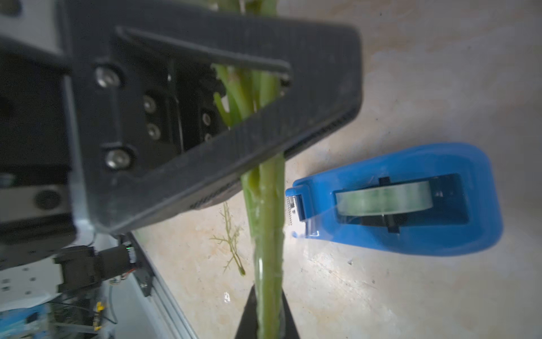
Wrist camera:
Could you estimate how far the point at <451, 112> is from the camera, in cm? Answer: The camera is 12.0 centimetres from the point at <451, 112>.
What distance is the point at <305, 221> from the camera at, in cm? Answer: Estimated at 16.1 centimetres.
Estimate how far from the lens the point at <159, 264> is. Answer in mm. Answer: 403 millimetres or so.
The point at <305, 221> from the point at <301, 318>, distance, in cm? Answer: I'd say 11.0 centimetres.
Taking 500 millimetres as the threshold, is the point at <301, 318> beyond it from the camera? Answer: no
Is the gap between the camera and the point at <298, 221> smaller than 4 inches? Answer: no
